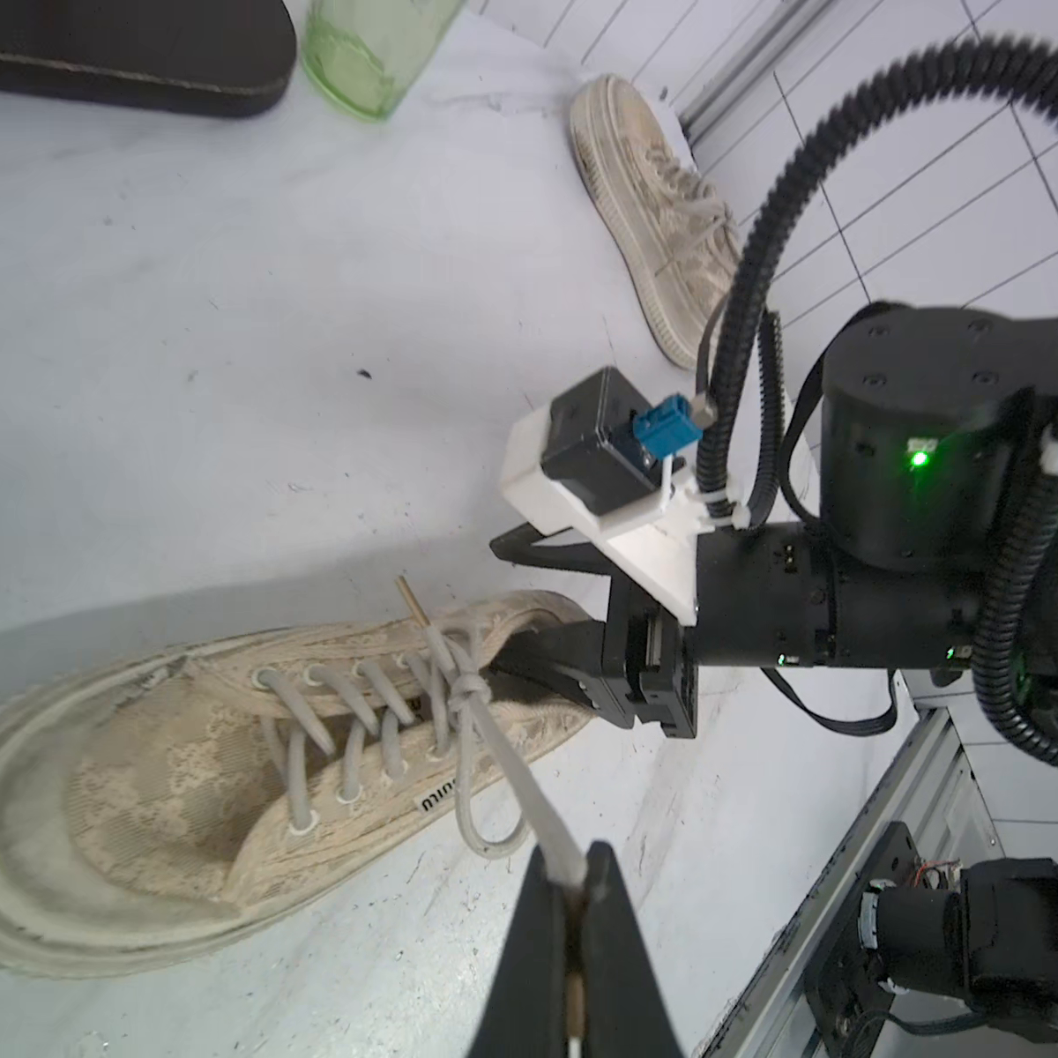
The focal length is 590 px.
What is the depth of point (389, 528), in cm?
30.3
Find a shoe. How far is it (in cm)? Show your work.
Location: (177, 791)
Edge pixels: (221, 640), (293, 909)
Span in pixels = √((293 − 221)² + (909 − 640)²) = 278 px
True span ≈ 9.2 cm
Depth = focal length × true span / span in pixels = 590 × 9.2 / 278 = 19.5 cm
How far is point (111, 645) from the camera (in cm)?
21.7
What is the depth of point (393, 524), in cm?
30.5
